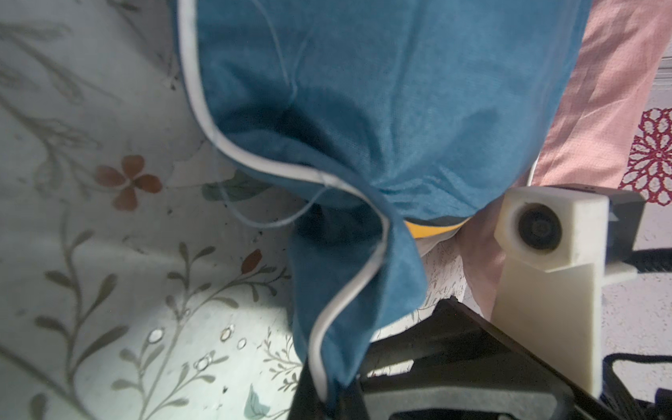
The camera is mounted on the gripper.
* **depth at the point at 422,23 (metres):** 0.05
* **more distant: the soft blue pillowcase near 382,80 or the point at 451,276:** point at 451,276
* **the point at 391,401 distance from lens (metres):** 0.10
* **measured distance the point at 507,336 to the point at 422,23 (metres):** 0.15
* **Euclidean the soft blue pillowcase near 382,80–the point at 36,217 (metres):** 0.08
* **the point at 122,276 range from camera (metres):** 0.08
* **est. distance the point at 122,276 to the point at 137,98 (metres):** 0.05
